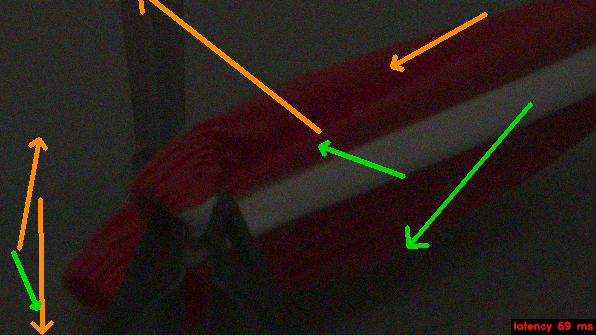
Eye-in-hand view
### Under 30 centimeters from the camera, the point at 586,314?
yes

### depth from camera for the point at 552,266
about 27.4 centimeters

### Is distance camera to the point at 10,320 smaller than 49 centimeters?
yes

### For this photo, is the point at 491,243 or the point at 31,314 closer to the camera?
the point at 31,314

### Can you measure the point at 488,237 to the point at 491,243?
about 0.5 centimeters

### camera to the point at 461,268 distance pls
about 26.5 centimeters

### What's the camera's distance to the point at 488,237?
about 29.1 centimeters

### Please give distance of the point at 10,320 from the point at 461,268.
about 23.1 centimeters

